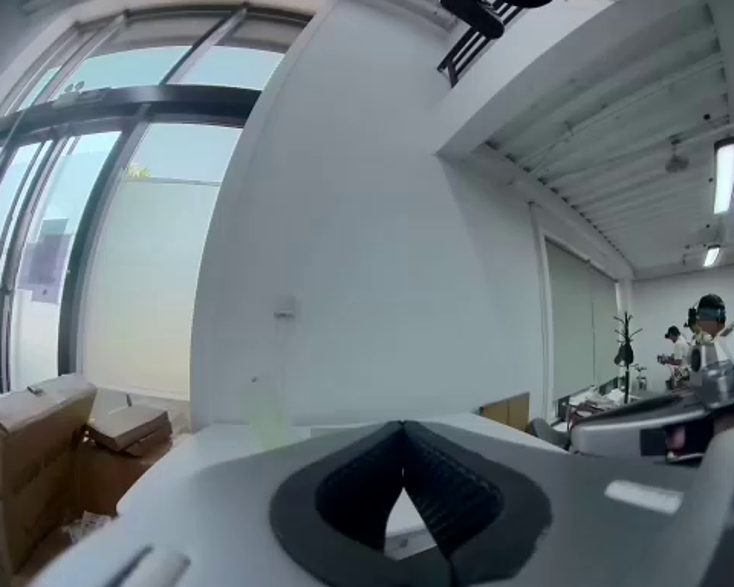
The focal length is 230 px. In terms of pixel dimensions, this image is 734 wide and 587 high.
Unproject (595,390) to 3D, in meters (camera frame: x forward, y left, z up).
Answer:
(2.177, -3.279, -1.382)

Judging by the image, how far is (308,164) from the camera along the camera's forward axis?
3.757 feet

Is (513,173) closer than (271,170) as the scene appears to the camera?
No

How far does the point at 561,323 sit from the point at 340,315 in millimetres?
2466

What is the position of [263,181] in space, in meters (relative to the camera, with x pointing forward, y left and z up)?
(1.054, 0.511, 0.548)

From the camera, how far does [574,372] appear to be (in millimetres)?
1978

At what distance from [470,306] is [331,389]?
3.062ft

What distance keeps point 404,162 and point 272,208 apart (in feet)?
2.82

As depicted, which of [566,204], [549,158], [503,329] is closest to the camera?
[503,329]

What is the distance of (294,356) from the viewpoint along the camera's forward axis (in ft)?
3.12

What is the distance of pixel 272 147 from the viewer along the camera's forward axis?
43.31 inches

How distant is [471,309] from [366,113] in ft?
4.81

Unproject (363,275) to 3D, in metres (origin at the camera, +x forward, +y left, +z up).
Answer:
(1.121, 0.020, 0.086)

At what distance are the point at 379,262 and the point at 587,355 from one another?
318.5 centimetres

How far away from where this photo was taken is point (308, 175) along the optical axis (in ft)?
3.72

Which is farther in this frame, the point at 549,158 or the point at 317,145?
the point at 549,158

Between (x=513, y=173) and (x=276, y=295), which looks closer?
(x=276, y=295)

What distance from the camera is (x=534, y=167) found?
5.619ft

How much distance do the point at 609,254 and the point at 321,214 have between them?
4.26 meters

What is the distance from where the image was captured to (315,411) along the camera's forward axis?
36.36 inches

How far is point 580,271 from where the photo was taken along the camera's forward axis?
7.967 ft

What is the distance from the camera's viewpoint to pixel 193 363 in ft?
2.62

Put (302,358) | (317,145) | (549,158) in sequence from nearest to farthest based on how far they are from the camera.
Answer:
(302,358) → (317,145) → (549,158)
